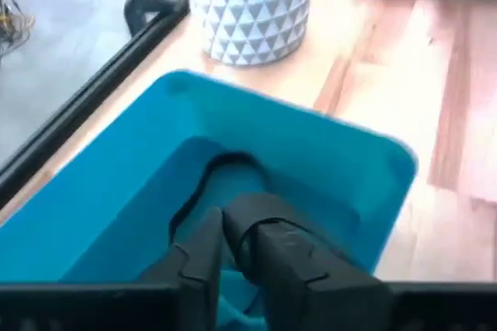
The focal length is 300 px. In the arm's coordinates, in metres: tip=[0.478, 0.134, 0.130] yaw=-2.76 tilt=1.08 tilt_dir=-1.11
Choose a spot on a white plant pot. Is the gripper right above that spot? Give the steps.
White plant pot: at (253, 28)
Going straight down, the gripper lands at: (246, 303)
Gap right in the image ≈ 0.028 m
Gap up in the image ≈ 0.237 m
Image right, in the arm's axes = (cos(yaw), sin(yaw)) = (cos(-2.76), sin(-2.76)) = (-0.928, -0.372)
Image up, in the arm's axes = (-sin(yaw), cos(yaw)) = (0.372, -0.928)
Move = gap right · image right + gap up · image up = 0.028 · (-0.928, -0.372) + 0.237 · (0.372, -0.928) = (0.062, -0.230) m
New position = tip + move = (0.478, 0.134) + (0.062, -0.230) = (0.540, -0.096) m
Distance to move = √(0.062² + (-0.230)²) = 0.238 m
Lined up (within 0.02 m)? 0.238 ≥ 0.02, so no
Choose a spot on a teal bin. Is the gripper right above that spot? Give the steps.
Teal bin: at (86, 235)
Going straight down, the gripper lands at: (246, 303)
Gap right in the image ≈ -0.120 m
Gap up in the image ≈ 0.056 m
Image right, in the arm's axes = (cos(yaw), sin(yaw)) = (cos(-2.76), sin(-2.76)) = (-0.928, -0.372)
Image up, in the arm's axes = (-sin(yaw), cos(yaw)) = (0.372, -0.928)
Move = gap right · image right + gap up · image up = -0.120 · (-0.928, -0.372) + 0.056 · (0.372, -0.928) = (0.132, -0.007) m
New position = tip + move = (0.478, 0.134) + (0.132, -0.007) = (0.610, 0.127) m
Distance to move = √(0.132² + (-0.007)²) = 0.132 m
Lined up (within 0.02 m)? 0.132 ≥ 0.02, so no
